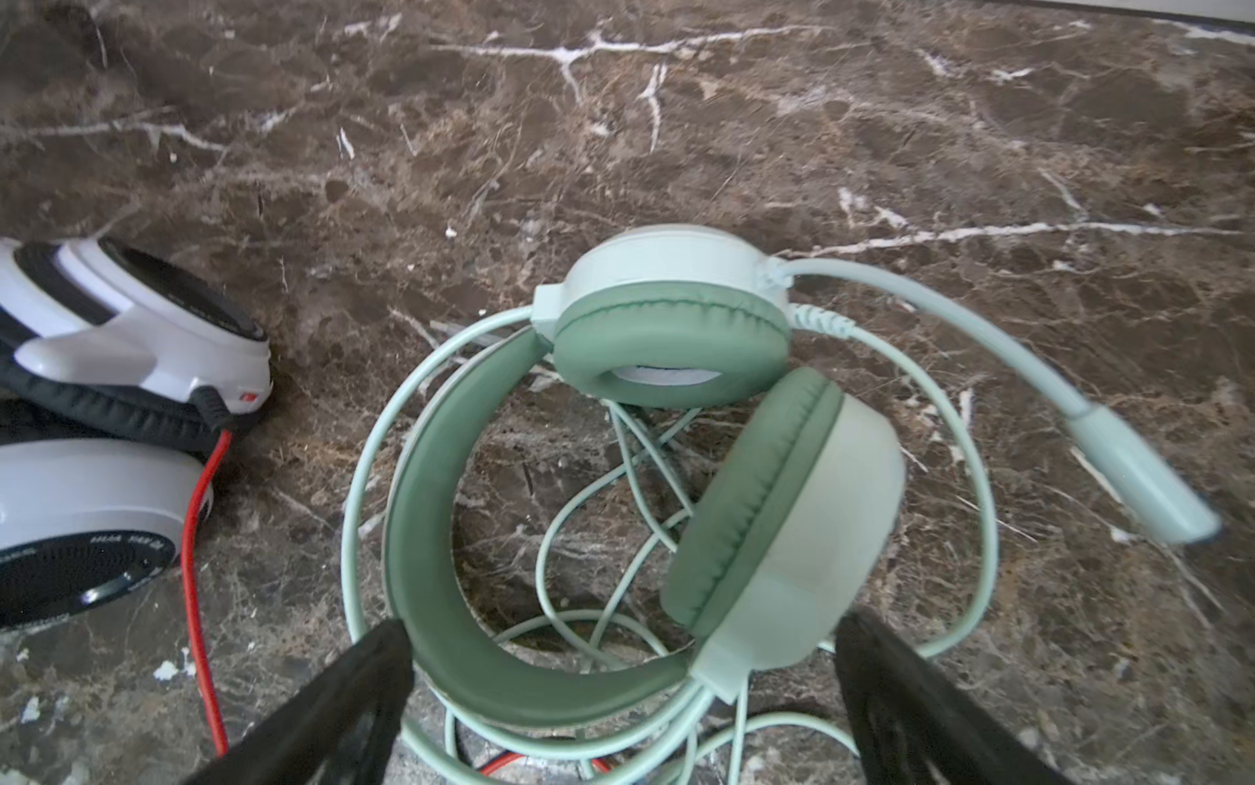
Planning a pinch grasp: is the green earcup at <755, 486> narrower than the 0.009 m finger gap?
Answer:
no
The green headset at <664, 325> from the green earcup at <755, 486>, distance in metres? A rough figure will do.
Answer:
0.06 m
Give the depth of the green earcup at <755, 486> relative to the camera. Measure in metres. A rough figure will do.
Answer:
0.13 m
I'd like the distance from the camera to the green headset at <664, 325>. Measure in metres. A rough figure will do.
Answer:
0.15 m
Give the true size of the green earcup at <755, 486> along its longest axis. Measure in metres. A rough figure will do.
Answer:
0.09 m
